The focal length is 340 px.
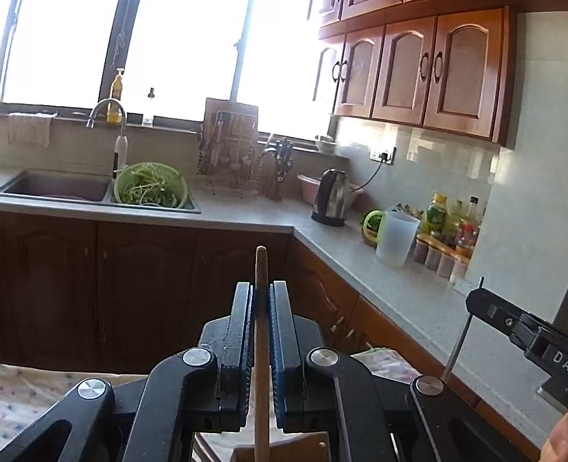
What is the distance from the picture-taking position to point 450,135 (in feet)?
4.16

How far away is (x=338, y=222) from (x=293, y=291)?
0.37 m

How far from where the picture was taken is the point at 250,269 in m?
1.30

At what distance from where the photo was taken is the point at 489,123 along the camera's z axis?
2.696ft

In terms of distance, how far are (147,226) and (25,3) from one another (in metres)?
1.48

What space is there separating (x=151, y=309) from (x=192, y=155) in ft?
2.50

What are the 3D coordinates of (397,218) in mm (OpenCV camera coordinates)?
(382, -37, 1107)

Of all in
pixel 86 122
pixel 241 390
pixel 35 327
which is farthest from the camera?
pixel 86 122

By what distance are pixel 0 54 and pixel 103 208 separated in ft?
3.95

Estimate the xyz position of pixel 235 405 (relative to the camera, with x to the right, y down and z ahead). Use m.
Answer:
(-0.011, 0.041, 0.072)

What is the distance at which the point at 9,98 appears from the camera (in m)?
1.28

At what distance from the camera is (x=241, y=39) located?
166.2cm

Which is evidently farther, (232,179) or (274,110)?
(274,110)

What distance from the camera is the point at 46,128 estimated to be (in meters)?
1.25

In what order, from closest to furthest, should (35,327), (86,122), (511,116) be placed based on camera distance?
(511,116) < (35,327) < (86,122)

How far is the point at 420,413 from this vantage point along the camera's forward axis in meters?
0.07

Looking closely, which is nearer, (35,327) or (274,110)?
(35,327)

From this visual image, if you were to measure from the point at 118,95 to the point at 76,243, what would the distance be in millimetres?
777

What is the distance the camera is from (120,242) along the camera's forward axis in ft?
3.52

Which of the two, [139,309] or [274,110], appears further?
[274,110]

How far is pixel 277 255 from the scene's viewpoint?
1.32 m

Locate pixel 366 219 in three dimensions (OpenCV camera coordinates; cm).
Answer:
(27.0, -3.6, 109.9)

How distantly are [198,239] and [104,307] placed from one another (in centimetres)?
45.1
